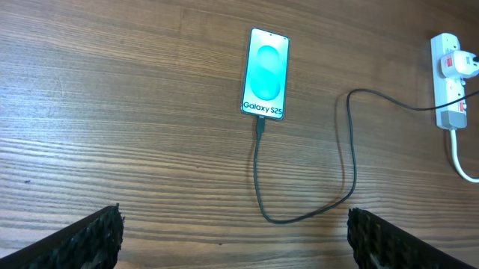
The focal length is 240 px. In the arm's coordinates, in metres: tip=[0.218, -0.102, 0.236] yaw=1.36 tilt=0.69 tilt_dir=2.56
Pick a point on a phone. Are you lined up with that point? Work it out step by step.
Phone: at (268, 51)
Where the gripper would land, going straight down: (185, 191)
Gap right in the image ≈ 0.119 m
Gap up in the image ≈ 0.224 m
Image right, in the arm's axes = (cos(yaw), sin(yaw)) = (cos(1.36), sin(1.36)) = (0.209, 0.978)
Image up, in the arm's axes = (-sin(yaw), cos(yaw)) = (-0.978, 0.209)
Move = gap right × image right + gap up × image up = 0.119 × (0.209, 0.978) + 0.224 × (-0.978, 0.209) = (-0.194, 0.163) m
Goal = tip + move = (0.218, -0.102) + (-0.194, 0.163) = (0.024, 0.061) m
Distance to move = √((-0.194)² + 0.163²) = 0.253 m
Lined up (within 0.02 m)? 0.253 ≥ 0.02, so no
